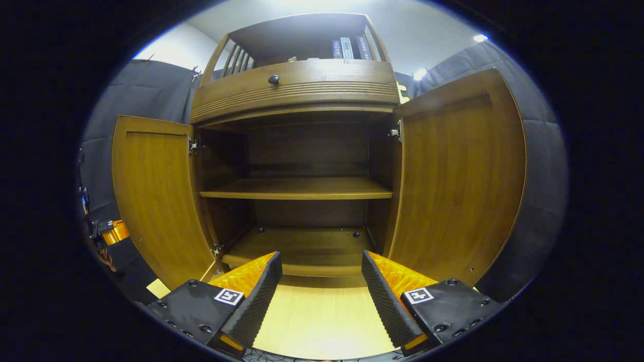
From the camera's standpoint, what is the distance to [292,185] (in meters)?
0.480

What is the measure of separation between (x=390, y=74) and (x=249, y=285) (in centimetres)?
47.4

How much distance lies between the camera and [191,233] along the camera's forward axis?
348mm

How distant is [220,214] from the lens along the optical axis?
50.3 cm

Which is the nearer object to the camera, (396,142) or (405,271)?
(405,271)

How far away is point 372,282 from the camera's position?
101mm

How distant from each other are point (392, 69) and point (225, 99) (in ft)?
1.398

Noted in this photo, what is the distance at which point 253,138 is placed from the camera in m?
0.670

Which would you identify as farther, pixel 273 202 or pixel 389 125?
pixel 273 202

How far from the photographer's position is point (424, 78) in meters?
0.838

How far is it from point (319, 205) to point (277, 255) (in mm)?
590

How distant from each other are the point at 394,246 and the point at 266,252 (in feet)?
1.460

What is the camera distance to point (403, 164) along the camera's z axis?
1.025ft

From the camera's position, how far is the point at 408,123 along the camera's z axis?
0.276 meters

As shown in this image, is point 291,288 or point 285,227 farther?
point 285,227

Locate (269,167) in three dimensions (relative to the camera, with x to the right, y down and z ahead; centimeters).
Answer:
(-22.7, -6.6, 69.3)

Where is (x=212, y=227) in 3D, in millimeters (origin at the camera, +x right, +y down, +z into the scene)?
(-372, 177, 451)

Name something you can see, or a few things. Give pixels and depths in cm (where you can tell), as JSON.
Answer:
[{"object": "round dark knob", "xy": [273, 79], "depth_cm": 29.4}, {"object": "tabletop", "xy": [320, 315]}, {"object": "shelf", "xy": [300, 187], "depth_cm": 44.6}]
